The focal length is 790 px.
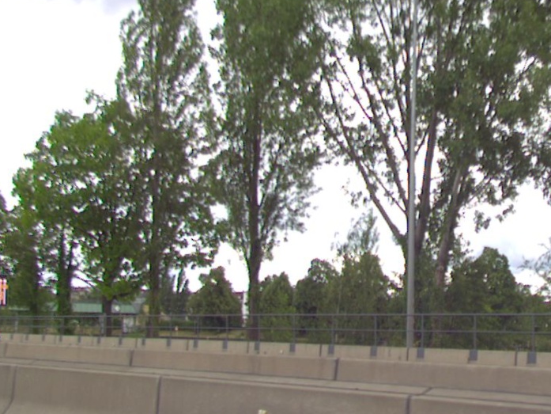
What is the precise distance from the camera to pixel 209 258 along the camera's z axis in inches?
1708

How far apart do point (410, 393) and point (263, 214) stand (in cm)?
2653

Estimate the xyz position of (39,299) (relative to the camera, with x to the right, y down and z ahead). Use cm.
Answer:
(-1437, 569, 5141)

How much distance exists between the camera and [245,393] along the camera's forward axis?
7.47 meters

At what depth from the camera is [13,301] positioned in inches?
1989

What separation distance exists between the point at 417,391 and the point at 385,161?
23.5 meters

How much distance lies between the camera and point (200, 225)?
42011 millimetres

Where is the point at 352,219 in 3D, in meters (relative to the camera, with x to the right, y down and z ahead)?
(3.55, 0.55, 36.11)

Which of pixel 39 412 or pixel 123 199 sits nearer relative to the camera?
pixel 39 412

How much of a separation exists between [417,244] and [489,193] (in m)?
5.68

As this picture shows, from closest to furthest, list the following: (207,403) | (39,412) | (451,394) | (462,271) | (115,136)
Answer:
(451,394) → (207,403) → (39,412) → (462,271) → (115,136)

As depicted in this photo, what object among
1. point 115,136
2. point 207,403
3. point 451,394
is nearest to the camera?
point 451,394

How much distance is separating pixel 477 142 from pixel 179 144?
1803 centimetres

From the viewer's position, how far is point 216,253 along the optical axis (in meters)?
43.9

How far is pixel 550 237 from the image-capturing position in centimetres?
2894

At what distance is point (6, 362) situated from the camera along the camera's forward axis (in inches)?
449

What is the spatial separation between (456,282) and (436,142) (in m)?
6.68

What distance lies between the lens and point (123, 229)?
4223 cm

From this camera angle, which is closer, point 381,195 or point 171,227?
point 381,195

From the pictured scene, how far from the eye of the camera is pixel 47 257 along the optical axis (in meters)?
48.6

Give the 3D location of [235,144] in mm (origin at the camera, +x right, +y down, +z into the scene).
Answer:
(-1550, -2550, 34850)

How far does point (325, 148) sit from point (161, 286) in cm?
1261

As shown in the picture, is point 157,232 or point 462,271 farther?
point 157,232
